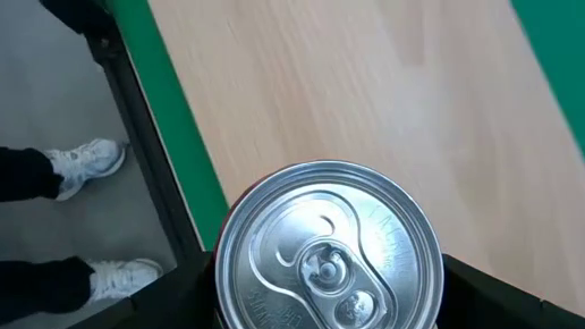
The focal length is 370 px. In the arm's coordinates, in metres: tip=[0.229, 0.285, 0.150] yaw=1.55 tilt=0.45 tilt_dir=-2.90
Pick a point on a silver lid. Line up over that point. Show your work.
Silver lid: at (328, 272)
Going straight down, the gripper lands at: (322, 268)
Gap right in the image ≈ 0.002 m
Gap up in the image ≈ 0.001 m
Image right, in the arm's axes = (cos(yaw), sin(yaw)) = (cos(1.55), sin(1.55)) = (0.021, 1.000)
Image up, in the arm's axes = (-sin(yaw), cos(yaw)) = (-1.000, 0.021)
Move = gap right * image right + gap up * image up = 0.002 * (0.021, 1.000) + 0.001 * (-1.000, 0.021) = (-0.001, 0.002) m
New position = tip + move = (0.229, 0.285) + (-0.001, 0.002) = (0.228, 0.287) m
Distance to move = sqrt((-0.001)^2 + 0.002^2) = 0.002 m
Lined up before moving (within 0.02 m)? 0.002 < 0.02, so yes
